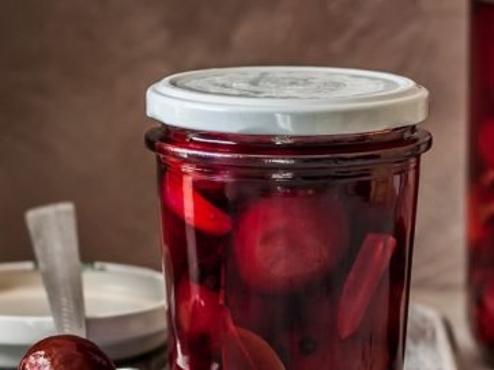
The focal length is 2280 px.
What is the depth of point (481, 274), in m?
0.827
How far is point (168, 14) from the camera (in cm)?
89.7
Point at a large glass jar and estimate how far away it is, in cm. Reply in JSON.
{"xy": [286, 248], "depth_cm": 66.9}
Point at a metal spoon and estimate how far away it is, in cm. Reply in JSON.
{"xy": [72, 309], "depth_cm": 75.4}
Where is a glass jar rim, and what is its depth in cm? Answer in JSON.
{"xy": [290, 147], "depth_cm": 66.4}
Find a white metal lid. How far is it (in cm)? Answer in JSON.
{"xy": [286, 99], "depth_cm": 65.9}
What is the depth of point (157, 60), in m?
0.900
